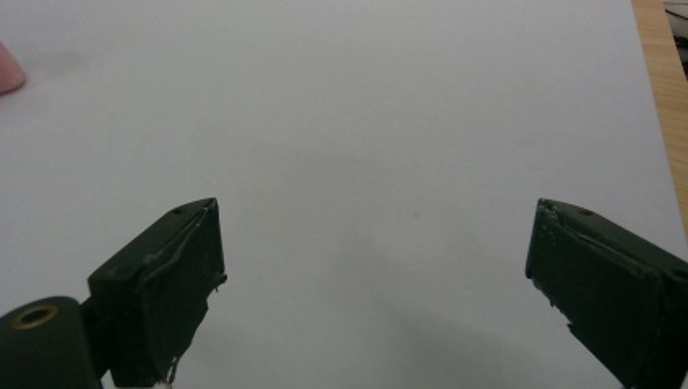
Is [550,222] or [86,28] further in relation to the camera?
[86,28]

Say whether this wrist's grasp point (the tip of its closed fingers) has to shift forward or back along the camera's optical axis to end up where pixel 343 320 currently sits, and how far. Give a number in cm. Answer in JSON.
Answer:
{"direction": "forward", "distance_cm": 2.4}

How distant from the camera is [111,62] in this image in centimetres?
23.4

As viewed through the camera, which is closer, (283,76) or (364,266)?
(364,266)

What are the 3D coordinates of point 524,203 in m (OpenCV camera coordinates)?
(0.087, 0.004, 0.168)

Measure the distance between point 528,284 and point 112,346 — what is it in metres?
0.144

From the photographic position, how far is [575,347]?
131 millimetres

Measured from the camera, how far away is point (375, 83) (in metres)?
0.219

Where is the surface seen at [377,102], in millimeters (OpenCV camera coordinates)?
(20, -54, 208)

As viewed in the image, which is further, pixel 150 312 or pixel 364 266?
pixel 364 266

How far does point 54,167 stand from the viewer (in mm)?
181

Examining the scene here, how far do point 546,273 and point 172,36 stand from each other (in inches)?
10.79

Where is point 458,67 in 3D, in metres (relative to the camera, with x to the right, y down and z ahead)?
(0.075, -0.083, 0.229)

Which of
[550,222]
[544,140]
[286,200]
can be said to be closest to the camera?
[550,222]

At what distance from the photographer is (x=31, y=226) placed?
16.1 cm

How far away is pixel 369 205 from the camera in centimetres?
16.7

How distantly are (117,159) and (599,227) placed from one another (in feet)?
0.677

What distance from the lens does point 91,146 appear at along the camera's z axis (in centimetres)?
18.9

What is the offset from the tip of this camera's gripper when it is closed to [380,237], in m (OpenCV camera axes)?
(0.008, 0.013, 0.044)

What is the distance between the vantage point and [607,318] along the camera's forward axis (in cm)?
6.9

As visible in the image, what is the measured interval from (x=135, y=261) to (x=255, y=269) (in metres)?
0.087

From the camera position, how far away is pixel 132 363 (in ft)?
0.204

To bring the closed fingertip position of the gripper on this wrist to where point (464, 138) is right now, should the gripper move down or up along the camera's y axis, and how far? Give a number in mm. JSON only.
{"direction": "up", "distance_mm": 37}

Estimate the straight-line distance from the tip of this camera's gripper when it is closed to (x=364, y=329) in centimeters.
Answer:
5.0

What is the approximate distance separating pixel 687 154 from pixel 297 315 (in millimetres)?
238

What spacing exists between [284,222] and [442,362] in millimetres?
86

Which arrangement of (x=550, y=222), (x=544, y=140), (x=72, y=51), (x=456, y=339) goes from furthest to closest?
(x=72, y=51)
(x=544, y=140)
(x=456, y=339)
(x=550, y=222)
